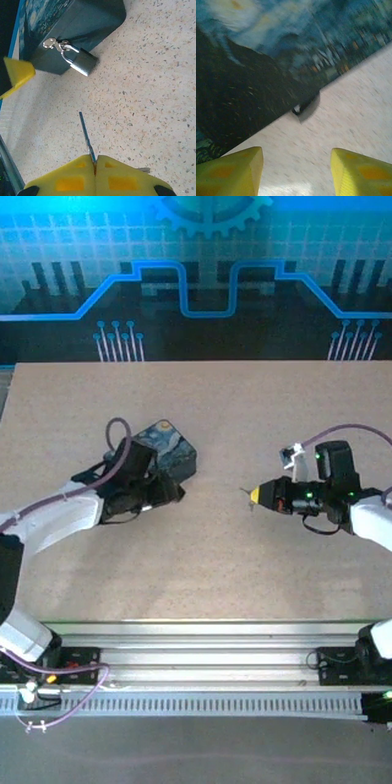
Q: Can you tell how far the dark blue swirl-patterned box @ column 83, row 10 is from the camera (metres)? Use a full sentence.
A: Looking through the camera, the dark blue swirl-patterned box @ column 83, row 10 is about 0.200 metres away.
Q: Okay, how far behind pixel column 105, row 83 does pixel column 27, row 121 sit (metres)? Use a full sentence.
A: How much farther pixel column 27, row 121 is than pixel column 105, row 83 from the camera: 0.189 metres.
Q: What is the direct line distance between pixel column 103, row 71 and the speckled tabletop @ column 177, row 76 (metres)? Use a full sentence.
A: The actual distance between pixel column 103, row 71 and the speckled tabletop @ column 177, row 76 is close to 0.105 metres.
Q: Estimate the real-world distance between pixel column 34, row 8 and pixel column 27, row 121. (in metres) Use a full sentence.
A: Between pixel column 34, row 8 and pixel column 27, row 121, the distance is 0.260 metres.
Q: Of the speckled tabletop @ column 177, row 76 and pixel column 35, row 122, which has the smaller depth? Use a full sentence.
A: Checking the speckled tabletop @ column 177, row 76 against pixel column 35, row 122, the one with less depth is the speckled tabletop @ column 177, row 76.
